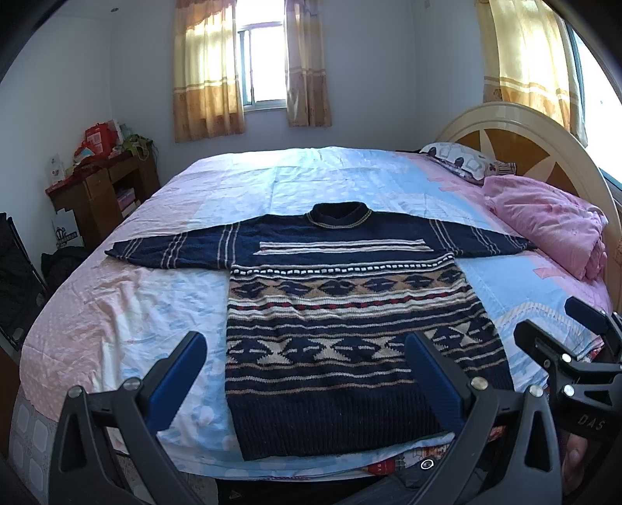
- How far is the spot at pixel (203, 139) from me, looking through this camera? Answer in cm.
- The camera is 196.3 centimeters from the spot at pixel (203, 139).
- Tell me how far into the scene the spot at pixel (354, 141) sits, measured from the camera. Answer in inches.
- Its depth is about 82.0 inches.
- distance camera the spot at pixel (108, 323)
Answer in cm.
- Its depth is about 31.6 centimeters.
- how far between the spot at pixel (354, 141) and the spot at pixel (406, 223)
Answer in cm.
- 189.8 centimeters
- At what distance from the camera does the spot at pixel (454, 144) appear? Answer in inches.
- I'd estimate 42.2 inches.
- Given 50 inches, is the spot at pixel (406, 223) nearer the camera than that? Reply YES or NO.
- YES
